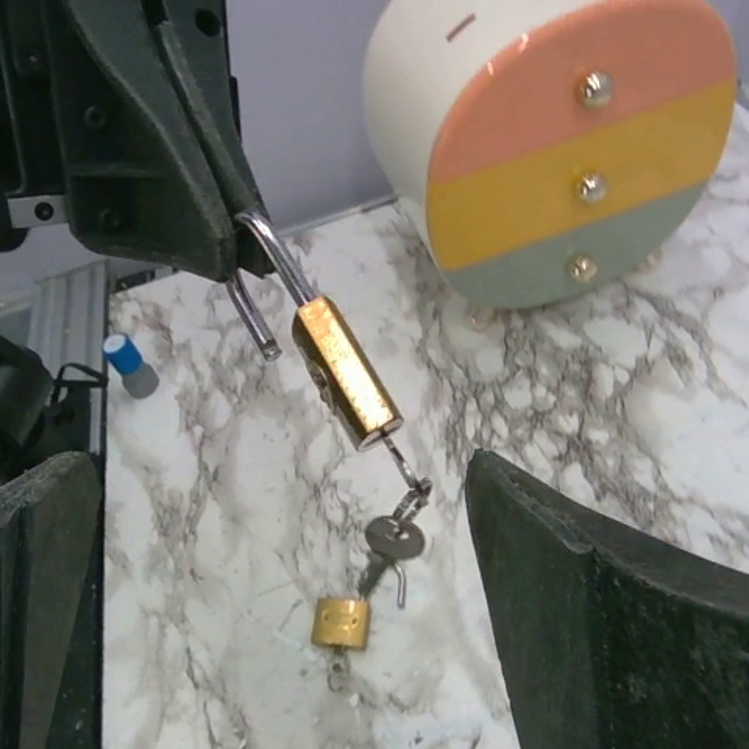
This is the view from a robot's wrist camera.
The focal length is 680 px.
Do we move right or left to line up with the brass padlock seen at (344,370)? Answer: right
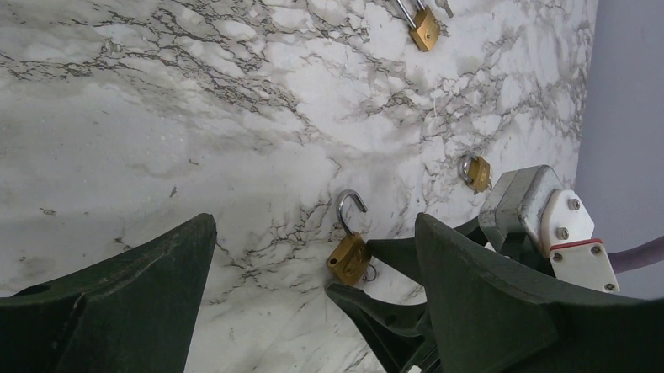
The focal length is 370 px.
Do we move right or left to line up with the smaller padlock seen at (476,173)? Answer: right
